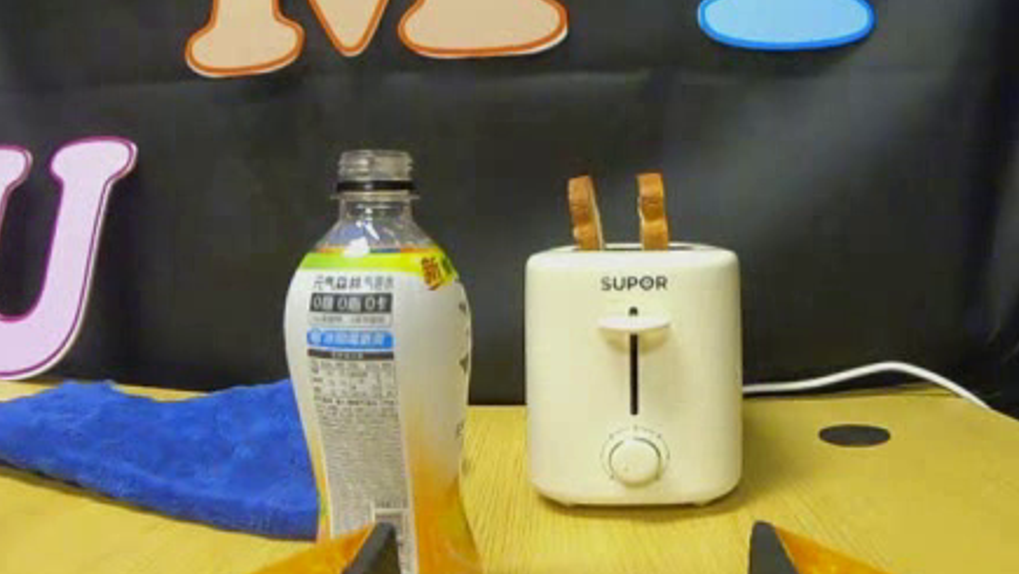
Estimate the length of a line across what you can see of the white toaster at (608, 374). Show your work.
Real span ≈ 12.4 cm
Edges: (525, 374), (741, 374)
Span in pixels = 741 - 525 = 216 px
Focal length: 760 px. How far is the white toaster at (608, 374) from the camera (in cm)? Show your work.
Depth = focal length * real span / span in pixels = 760 * 12.4 / 216 = 43.6 cm
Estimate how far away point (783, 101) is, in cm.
75.1
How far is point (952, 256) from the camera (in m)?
0.753
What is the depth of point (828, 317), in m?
0.751
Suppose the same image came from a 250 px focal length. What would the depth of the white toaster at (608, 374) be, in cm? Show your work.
Depth = focal length * real span / span in pixels = 250 * 12.4 / 216 = 14.4 cm
